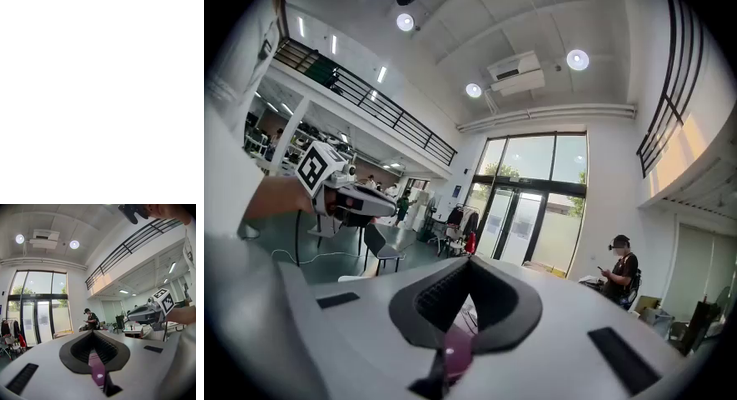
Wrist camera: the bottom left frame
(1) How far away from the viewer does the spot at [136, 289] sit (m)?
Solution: 4.56
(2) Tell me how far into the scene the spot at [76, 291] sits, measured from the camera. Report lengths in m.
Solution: 3.43
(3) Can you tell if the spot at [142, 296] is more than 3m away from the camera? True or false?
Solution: True
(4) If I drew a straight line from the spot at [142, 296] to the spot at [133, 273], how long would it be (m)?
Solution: 4.26
